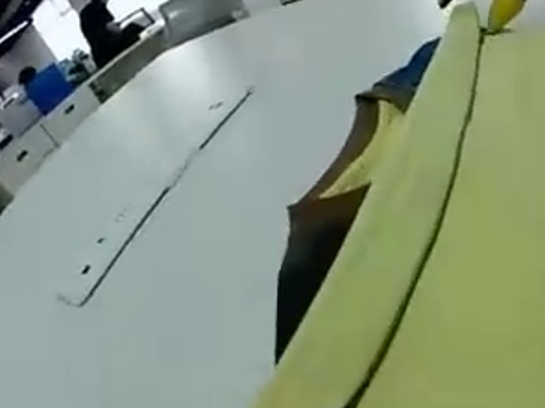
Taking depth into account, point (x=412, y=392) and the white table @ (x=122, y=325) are 18 cm apart.
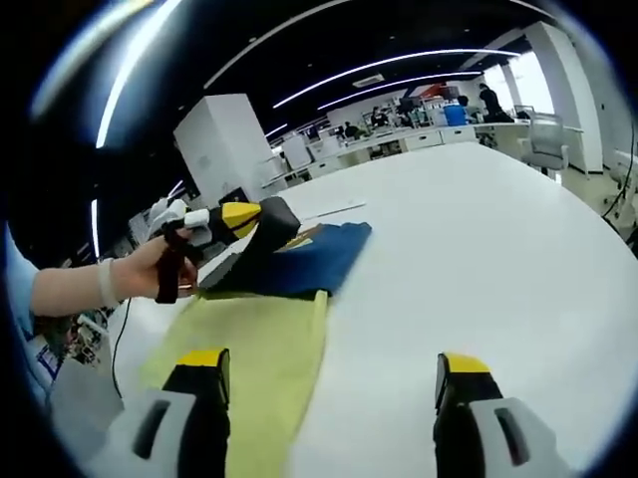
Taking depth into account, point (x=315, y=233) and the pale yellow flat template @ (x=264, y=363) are 26 cm apart.
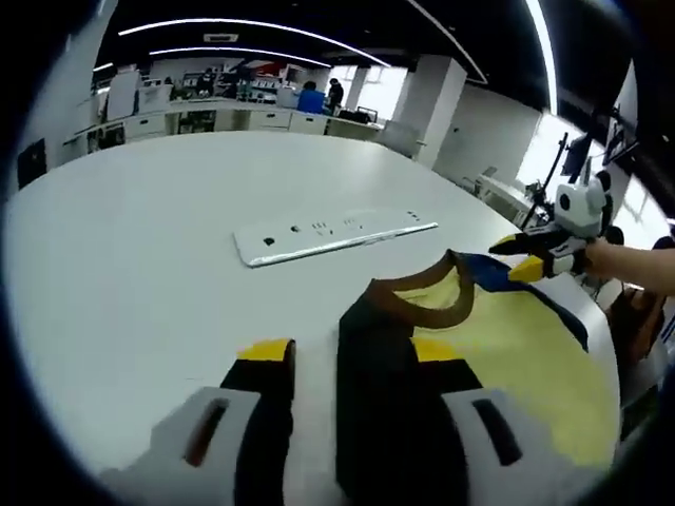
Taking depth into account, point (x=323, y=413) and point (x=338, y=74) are 757 cm apart.
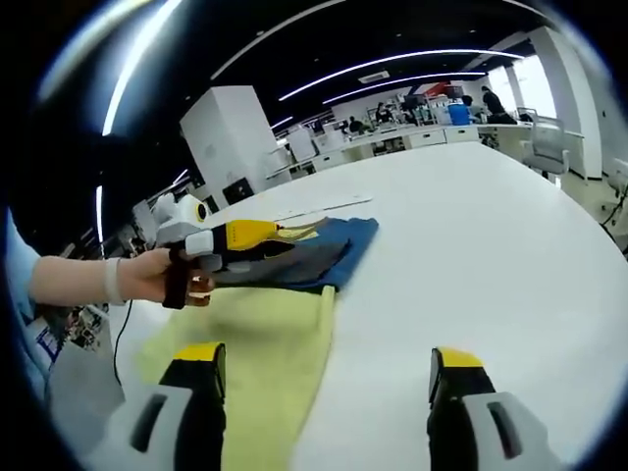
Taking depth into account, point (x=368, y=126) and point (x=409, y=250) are 524 cm apart.
